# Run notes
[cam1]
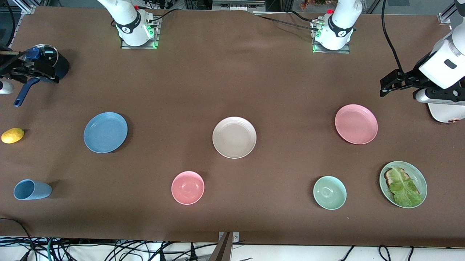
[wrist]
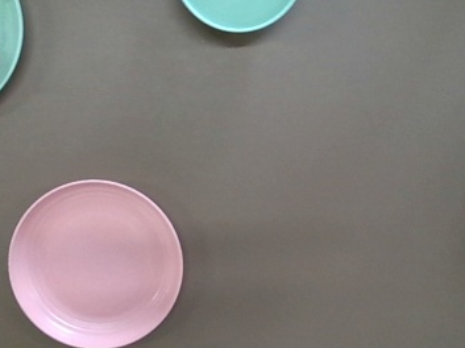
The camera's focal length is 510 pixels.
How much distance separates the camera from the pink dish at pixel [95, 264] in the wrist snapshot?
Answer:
The depth is 603 millimeters.
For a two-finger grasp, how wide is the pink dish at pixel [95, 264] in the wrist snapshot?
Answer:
roughly 199 millimeters
